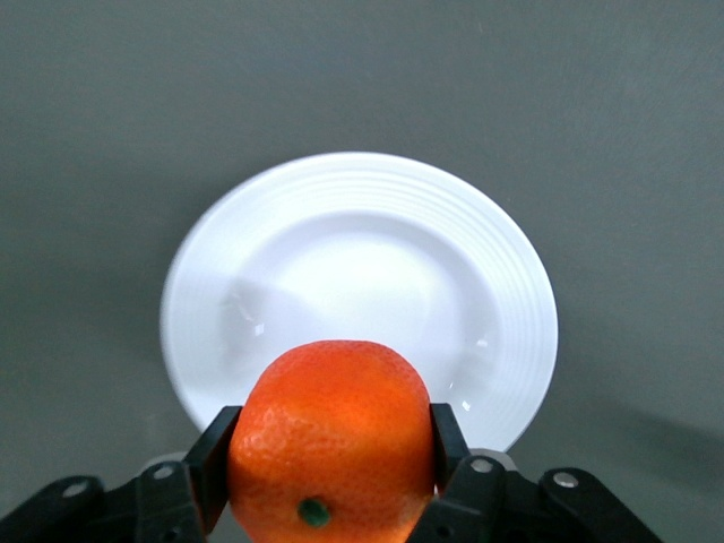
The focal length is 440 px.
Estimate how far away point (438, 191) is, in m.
0.227
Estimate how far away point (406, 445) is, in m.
0.126
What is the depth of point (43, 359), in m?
0.293
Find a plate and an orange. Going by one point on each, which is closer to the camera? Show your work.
Plate: at (378, 248), depth ~ 25.1 cm
Orange: at (330, 449), depth ~ 11.8 cm
Depths: 11.8 < 25.1
Closer to the camera: orange
